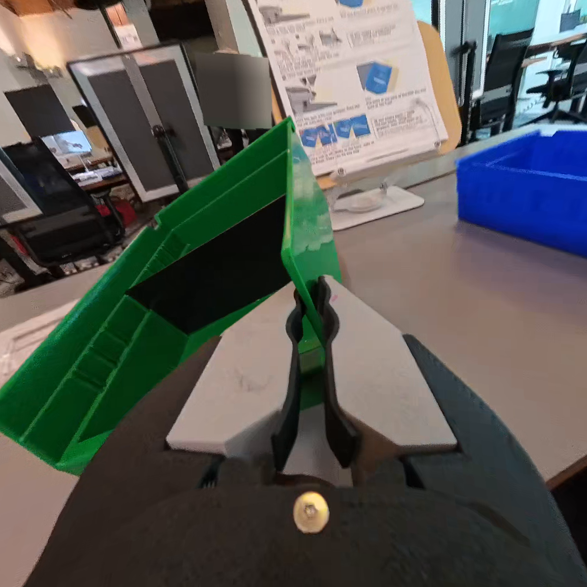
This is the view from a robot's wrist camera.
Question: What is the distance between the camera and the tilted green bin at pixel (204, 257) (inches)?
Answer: About 10.6 inches from the camera.

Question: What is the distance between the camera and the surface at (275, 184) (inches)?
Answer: About 14.2 inches from the camera.

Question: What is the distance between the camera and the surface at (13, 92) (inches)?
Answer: About 88.4 inches from the camera.

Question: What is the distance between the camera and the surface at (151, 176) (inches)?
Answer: About 33.6 inches from the camera.

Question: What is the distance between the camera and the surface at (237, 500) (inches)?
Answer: About 2.0 inches from the camera.

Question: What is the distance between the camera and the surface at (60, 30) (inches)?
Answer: About 210.4 inches from the camera.

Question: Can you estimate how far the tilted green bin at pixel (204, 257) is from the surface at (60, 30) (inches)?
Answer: Just about 297.6 inches.

